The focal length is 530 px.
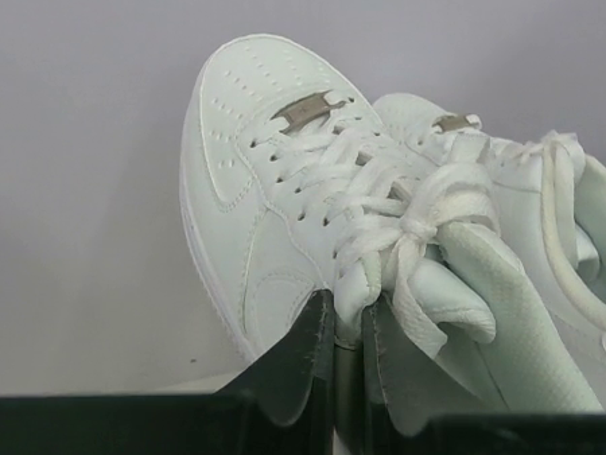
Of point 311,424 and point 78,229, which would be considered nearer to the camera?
point 311,424

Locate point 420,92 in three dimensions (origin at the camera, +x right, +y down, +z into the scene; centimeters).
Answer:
(9.0, -10.3, 39.8)

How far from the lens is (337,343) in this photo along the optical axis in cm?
11.9

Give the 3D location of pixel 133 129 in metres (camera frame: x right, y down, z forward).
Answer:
(-0.115, -0.067, 0.371)

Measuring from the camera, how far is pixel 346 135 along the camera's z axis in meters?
0.18

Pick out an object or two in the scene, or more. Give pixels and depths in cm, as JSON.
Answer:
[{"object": "white shoe", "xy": [274, 171], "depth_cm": 18.9}]

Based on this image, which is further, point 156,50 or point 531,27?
point 531,27

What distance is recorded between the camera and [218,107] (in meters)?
0.23

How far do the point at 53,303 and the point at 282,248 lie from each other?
0.37 metres

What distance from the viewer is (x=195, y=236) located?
222 mm

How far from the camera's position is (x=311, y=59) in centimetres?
24.3

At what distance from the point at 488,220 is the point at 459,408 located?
3.19 inches

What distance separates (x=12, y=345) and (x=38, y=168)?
8.01 inches

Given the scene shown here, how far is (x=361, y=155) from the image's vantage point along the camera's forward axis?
17.6cm

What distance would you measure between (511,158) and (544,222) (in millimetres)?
39

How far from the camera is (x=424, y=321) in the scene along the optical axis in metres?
0.12

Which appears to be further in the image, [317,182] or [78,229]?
[78,229]

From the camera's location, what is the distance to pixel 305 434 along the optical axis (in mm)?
68
